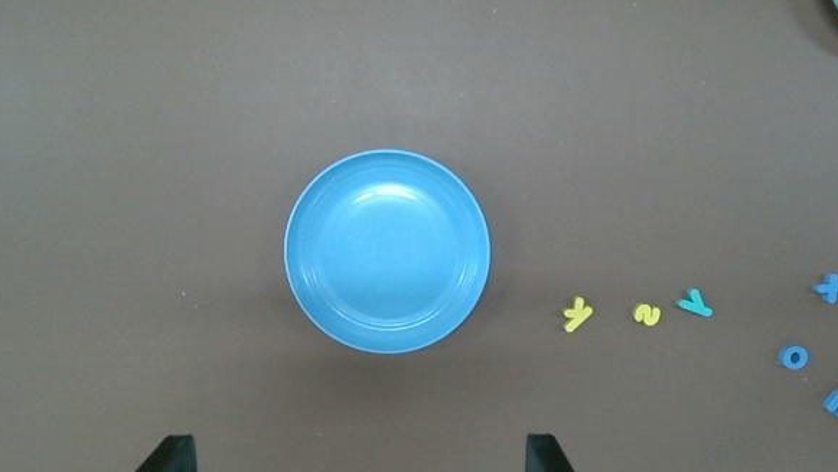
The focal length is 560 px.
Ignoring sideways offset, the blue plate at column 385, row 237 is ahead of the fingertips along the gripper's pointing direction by 394 mm.
